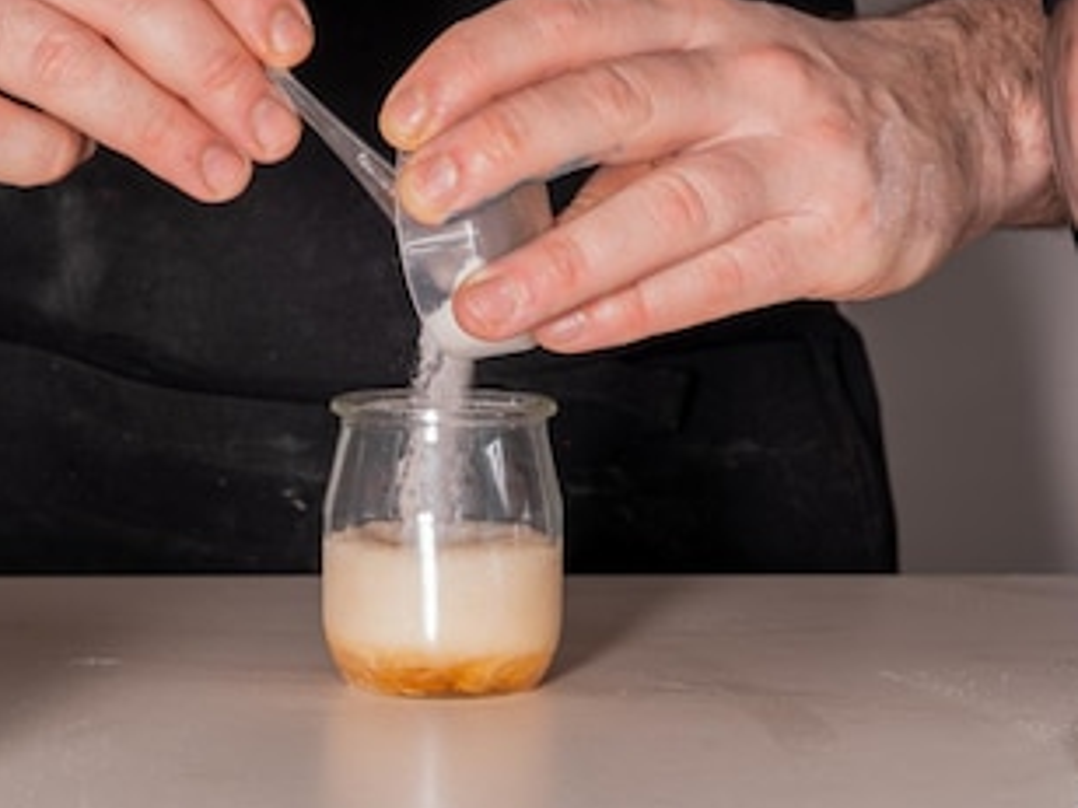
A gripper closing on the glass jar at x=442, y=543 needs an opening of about 0.06 metres.
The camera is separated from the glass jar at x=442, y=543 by 1.20 metres.
